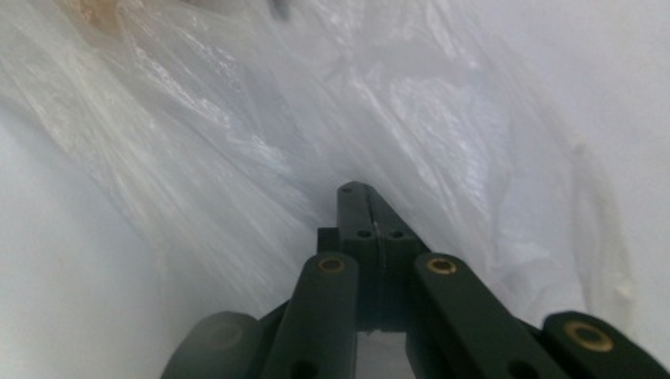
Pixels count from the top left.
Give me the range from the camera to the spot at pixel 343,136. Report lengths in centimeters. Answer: Approx. 13.6 centimeters
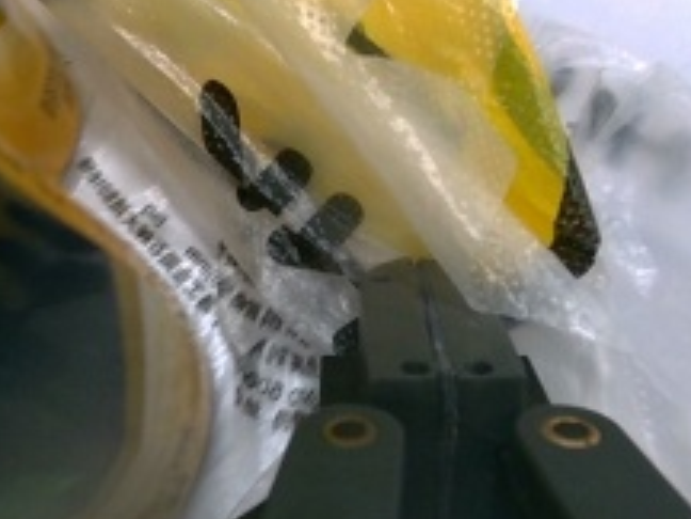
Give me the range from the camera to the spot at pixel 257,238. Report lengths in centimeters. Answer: Approx. 11.8 centimeters
